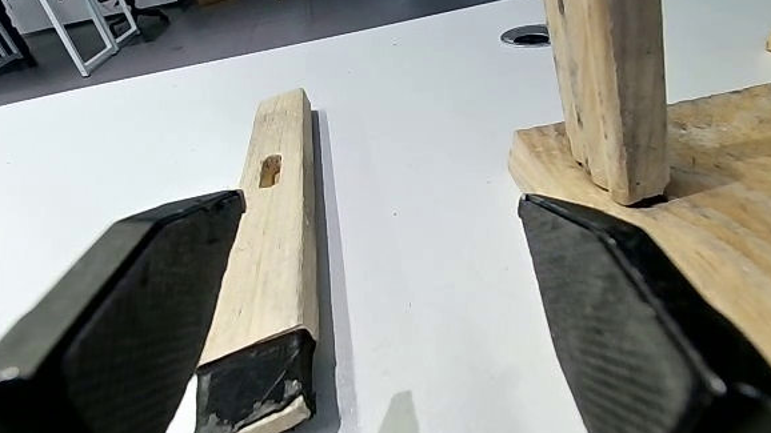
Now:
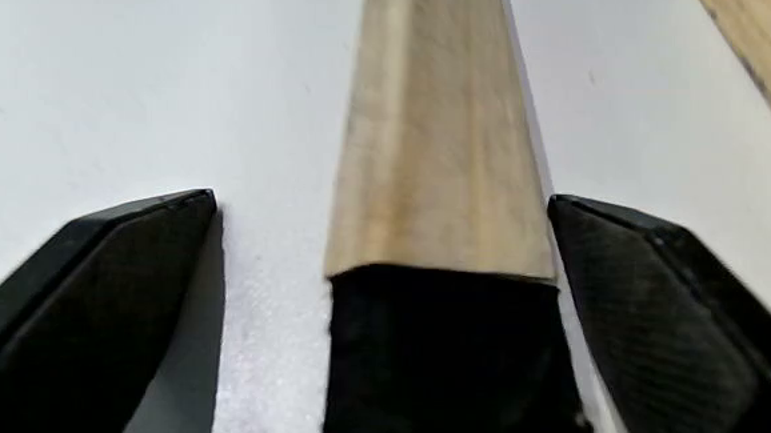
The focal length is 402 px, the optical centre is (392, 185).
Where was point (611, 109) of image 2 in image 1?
[407, 208]
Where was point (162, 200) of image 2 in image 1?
on the gripper
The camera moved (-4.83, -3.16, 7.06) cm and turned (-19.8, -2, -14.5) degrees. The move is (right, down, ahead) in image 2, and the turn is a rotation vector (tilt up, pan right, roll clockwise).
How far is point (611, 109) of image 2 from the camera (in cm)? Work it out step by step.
Match in image 1: (407, 208)
Lens distortion: small
Without the rotation = (407, 208) rotated by (19.8, 2, 14.5) degrees = (434, 72)
Parallax in x = 434 - 611 = -177 px
Pixels from centre = 434 - 392 = 42 px
Depth = (focal length × move right - pixels from centre × move ahead) / parallax = (402 × (-4.83) - 42 × 7.06) / (-177) = (-1941.66 - 296.52) / (-177) = -2238.18 / (-177) = 12.6 cm
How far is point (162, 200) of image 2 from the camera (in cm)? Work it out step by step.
Match in image 1: it moves with the camera, so can't triangulate
Depth by eye ≈ 7.9 cm
